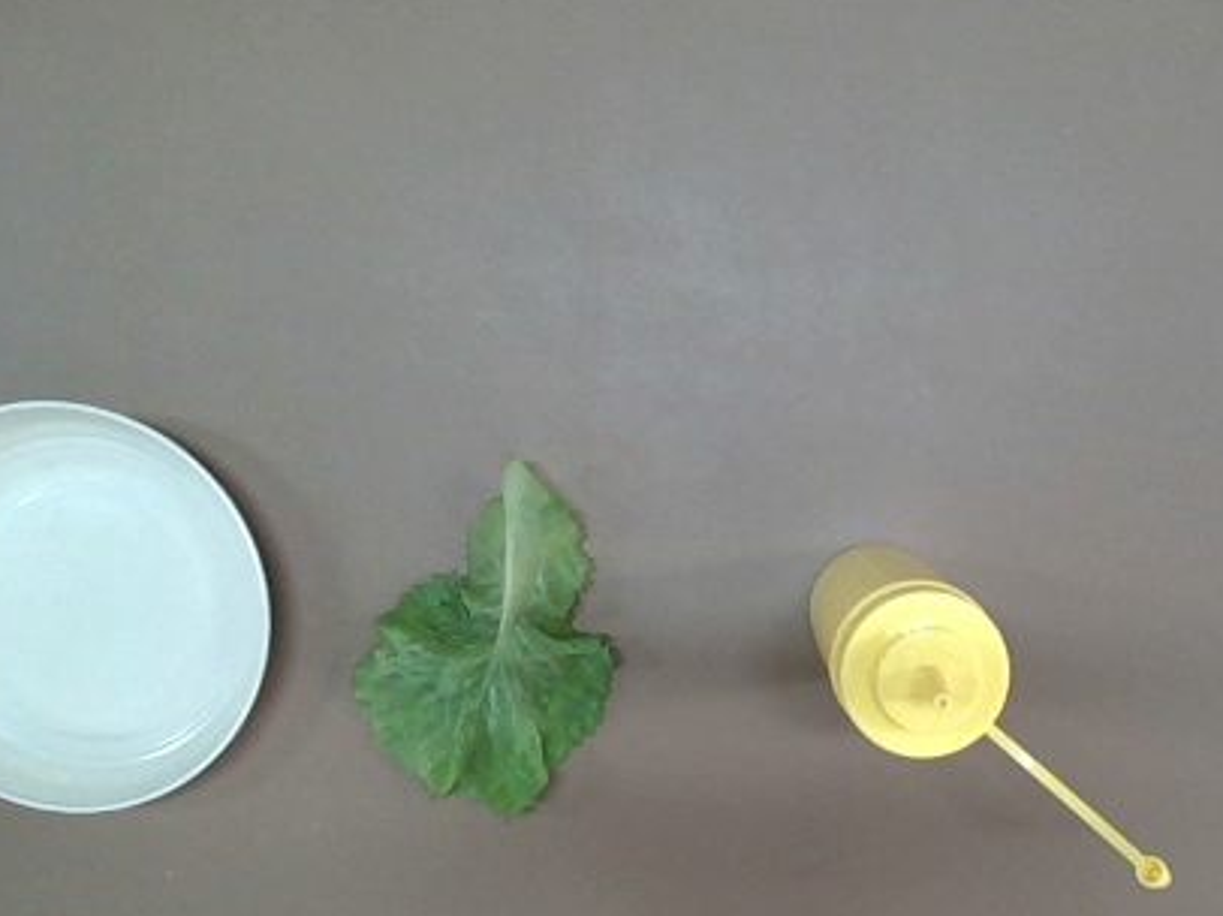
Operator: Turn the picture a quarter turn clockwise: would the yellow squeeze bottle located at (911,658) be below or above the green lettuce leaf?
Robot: Below.
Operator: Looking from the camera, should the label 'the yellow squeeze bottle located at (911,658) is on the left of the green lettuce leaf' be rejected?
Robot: Yes.
